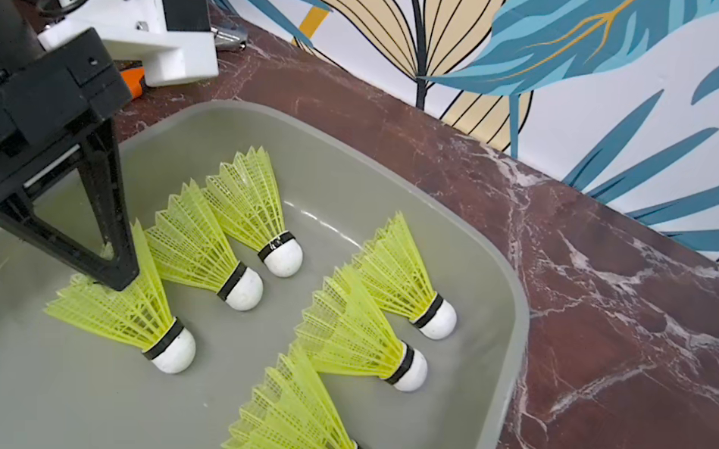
How far is the pinched shuttlecock @ (x=135, y=319) to point (x=195, y=157), in millimetres?
140 mm.

Camera distance of the pinched shuttlecock @ (x=135, y=319), in millimetres?
254 mm.

I need to know which of point (x=110, y=406) and point (x=195, y=157) is farther from the camera.
Point (x=195, y=157).

Work out how far point (x=425, y=328) is from the camera's viewpoint. (in millimetres)
347 mm.

Judging from the image, how far is point (x=241, y=118) from point (x=226, y=116), in millimetres?
11 mm.

Quick one: depth of point (x=241, y=118), in millimetres?
367 mm.

